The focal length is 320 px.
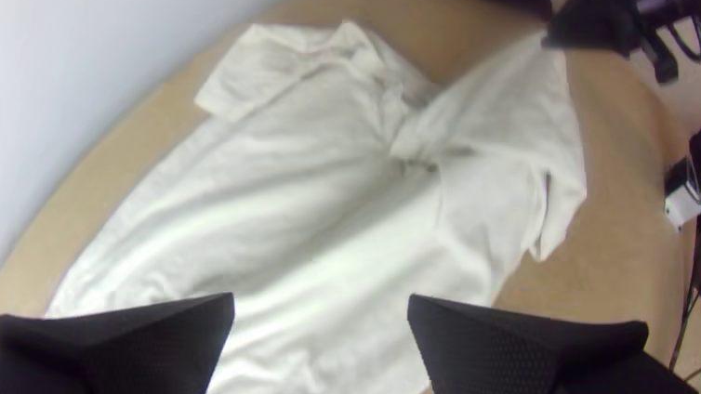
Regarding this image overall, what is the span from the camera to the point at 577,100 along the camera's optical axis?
362 millimetres

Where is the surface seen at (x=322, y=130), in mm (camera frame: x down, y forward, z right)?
(-68, 323, -28)

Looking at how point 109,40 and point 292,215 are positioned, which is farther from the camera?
point 109,40

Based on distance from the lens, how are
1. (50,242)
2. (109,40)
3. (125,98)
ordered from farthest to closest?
(125,98) > (109,40) > (50,242)

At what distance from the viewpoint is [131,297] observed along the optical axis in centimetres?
24.3

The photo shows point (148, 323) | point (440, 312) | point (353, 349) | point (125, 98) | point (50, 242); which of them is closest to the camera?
point (148, 323)

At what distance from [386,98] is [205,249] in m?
0.244

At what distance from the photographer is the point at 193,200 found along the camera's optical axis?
11.42 inches

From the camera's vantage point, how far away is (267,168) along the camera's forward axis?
0.304 meters

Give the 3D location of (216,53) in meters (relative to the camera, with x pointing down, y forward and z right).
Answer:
(-0.207, 0.392, -0.183)

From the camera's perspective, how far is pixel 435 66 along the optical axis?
372 mm

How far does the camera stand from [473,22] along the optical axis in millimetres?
425

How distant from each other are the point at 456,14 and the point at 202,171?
0.437 m

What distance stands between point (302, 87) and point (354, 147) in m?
0.104

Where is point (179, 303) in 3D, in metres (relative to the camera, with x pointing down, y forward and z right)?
(0.030, 0.077, -0.048)

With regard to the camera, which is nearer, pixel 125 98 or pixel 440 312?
pixel 440 312

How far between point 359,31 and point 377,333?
0.315 metres

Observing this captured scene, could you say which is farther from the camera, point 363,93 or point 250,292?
point 363,93

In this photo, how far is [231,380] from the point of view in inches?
8.54

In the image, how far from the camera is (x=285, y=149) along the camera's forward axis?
314 mm

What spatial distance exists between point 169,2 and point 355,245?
46.6 cm

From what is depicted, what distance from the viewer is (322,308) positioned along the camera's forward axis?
0.808 ft

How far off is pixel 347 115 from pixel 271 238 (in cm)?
15.1
